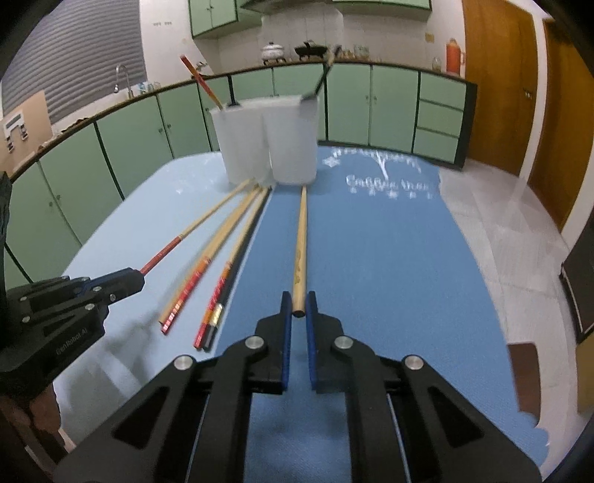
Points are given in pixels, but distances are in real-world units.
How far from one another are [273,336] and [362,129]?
1.910 m

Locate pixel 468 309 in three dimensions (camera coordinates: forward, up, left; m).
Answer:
(0.156, -0.061, -0.154)

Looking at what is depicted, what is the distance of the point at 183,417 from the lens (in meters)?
0.047

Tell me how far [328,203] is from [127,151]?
1.507 meters

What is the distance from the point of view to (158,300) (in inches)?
7.45

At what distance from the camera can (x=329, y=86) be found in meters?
1.503

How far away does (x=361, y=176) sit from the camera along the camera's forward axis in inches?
13.27

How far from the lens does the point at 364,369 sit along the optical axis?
6.4 centimetres

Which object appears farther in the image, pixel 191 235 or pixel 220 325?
pixel 191 235

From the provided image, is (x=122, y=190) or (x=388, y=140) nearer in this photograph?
(x=122, y=190)

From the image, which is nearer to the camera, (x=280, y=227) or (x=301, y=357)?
(x=301, y=357)

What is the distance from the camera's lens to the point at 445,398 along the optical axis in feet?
0.153

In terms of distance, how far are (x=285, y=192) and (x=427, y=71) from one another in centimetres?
169.0

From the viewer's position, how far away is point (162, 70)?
57.49 inches

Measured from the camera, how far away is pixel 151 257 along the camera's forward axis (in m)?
0.235

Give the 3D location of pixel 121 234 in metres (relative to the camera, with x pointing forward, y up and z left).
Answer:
(0.277, 0.011, 0.272)

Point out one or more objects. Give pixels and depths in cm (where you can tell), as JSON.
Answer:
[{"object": "darker blue mat", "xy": [372, 260], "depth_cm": 21.1}, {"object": "plain wooden chopstick", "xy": [300, 245]}]

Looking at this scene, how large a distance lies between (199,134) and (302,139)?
1766 millimetres
